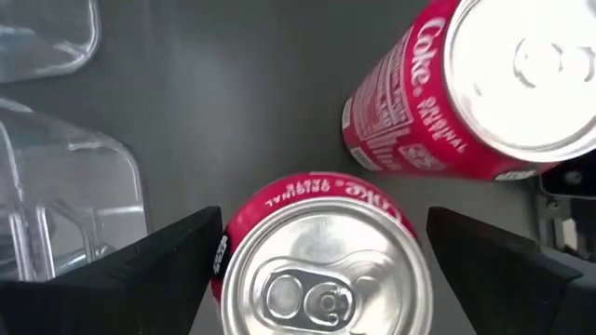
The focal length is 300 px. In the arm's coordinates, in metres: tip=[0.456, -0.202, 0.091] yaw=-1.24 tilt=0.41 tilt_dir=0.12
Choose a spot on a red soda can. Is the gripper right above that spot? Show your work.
Red soda can: at (317, 271)
Where the gripper would land: (328, 223)
Offset right in the picture ~ -0.010 m
Offset up in the picture ~ -0.006 m
Picture right, in the arm's axes = (cos(yaw), sin(yaw)) = (cos(-1.24), sin(-1.24)) = (0.325, -0.946)
Picture up, in the arm's axes = (-sin(yaw), cos(yaw)) = (0.946, 0.325)
Move = offset right * picture right + offset up * picture up = -0.010 * (0.325, -0.946) + (-0.006) * (0.946, 0.325) = (-0.009, 0.008) m
New position = tip + move = (0.456, -0.202) + (-0.009, 0.008) = (0.447, -0.194) m
Length of the move = sqrt((-0.009)**2 + 0.008**2) = 0.012 m
Lined up (within 0.02 m)? 0.012 < 0.02, so yes
